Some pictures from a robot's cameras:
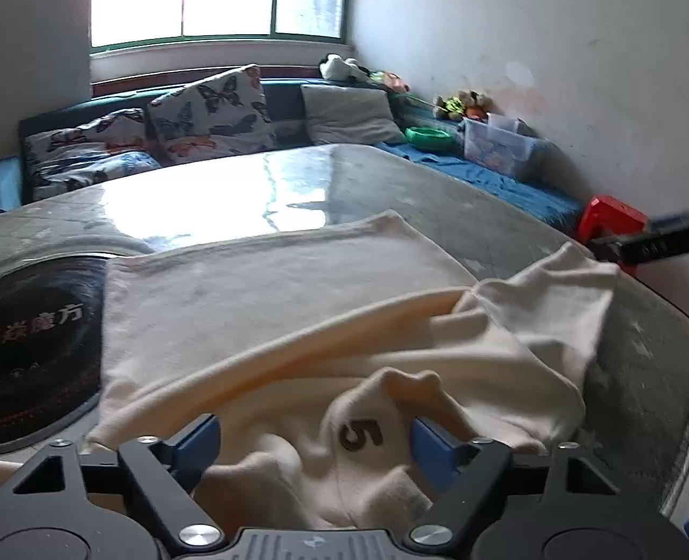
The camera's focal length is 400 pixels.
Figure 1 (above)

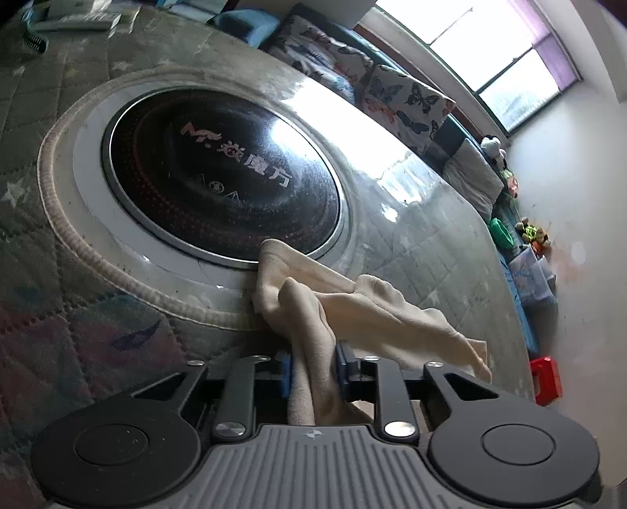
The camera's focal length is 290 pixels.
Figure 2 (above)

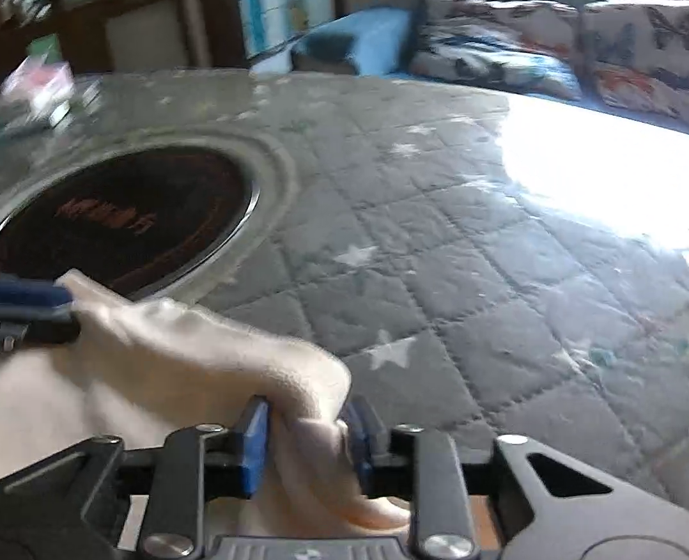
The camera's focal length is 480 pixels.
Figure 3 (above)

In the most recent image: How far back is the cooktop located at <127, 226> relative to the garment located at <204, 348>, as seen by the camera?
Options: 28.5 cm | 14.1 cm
14.1 cm
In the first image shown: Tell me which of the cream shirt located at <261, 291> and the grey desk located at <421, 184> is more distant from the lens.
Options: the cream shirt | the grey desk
the grey desk
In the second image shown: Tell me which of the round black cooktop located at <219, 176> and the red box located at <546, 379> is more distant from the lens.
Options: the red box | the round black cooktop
the red box
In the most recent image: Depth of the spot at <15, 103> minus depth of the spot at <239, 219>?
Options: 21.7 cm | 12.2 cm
21.7 cm
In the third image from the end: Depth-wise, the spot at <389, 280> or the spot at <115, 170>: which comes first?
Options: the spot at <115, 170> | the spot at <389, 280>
the spot at <389, 280>
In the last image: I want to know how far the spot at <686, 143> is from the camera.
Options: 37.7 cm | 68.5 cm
37.7 cm
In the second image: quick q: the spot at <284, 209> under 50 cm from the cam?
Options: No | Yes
Yes
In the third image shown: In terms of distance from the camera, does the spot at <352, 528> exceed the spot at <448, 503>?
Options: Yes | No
Yes
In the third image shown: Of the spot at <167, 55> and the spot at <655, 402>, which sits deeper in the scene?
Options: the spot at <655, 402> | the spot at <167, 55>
the spot at <167, 55>
